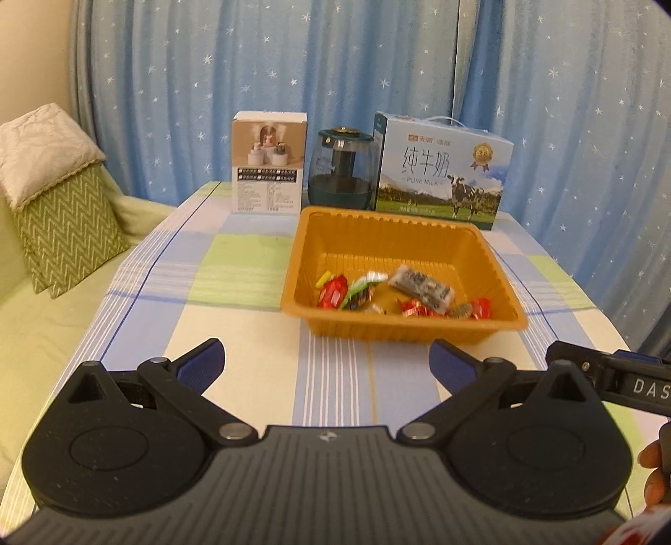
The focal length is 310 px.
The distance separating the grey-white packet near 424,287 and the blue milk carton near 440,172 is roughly 28.1cm.
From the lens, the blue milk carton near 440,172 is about 56.0cm away.
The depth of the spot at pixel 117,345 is 29.8cm.
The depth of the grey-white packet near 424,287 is 39.8cm.
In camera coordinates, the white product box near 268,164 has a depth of 54.6cm.
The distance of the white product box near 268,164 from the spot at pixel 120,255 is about 80.8cm.
